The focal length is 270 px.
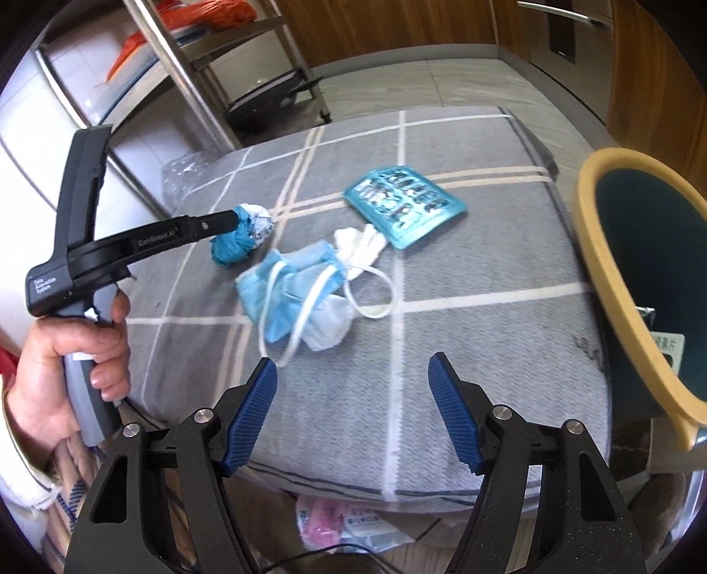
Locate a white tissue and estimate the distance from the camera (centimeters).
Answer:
(358, 241), 19.9 centimeters

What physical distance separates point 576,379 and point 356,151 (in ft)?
0.97

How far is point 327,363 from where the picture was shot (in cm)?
16.5

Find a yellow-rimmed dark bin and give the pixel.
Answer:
[592, 247]

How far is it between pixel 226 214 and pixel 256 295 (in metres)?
0.08

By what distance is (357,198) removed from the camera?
22.6 centimetres

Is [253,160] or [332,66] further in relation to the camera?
[332,66]

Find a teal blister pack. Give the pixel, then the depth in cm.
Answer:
(404,205), 19.9 cm

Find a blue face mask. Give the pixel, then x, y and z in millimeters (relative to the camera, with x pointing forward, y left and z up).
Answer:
(287, 296), at (159, 39, -3)

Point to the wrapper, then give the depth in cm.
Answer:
[234, 250], 21.8 cm

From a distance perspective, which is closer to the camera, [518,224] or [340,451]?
[340,451]

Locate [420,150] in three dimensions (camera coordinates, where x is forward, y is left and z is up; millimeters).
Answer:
(247, -69, 145)

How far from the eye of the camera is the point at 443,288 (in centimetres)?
16.7

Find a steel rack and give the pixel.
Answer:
(186, 75)

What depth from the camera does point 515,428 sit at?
0.204ft

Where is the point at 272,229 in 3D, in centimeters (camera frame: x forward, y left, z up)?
(23.9, 7.5, 5.8)

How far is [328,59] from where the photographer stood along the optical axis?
113.8cm

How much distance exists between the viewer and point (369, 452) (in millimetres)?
129

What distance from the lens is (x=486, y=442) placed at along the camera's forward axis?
61 mm

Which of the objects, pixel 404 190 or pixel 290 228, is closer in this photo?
pixel 404 190

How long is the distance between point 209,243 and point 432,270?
24.2 cm

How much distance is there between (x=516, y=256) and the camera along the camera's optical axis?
0.16 m

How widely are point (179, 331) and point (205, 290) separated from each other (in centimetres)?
4.9
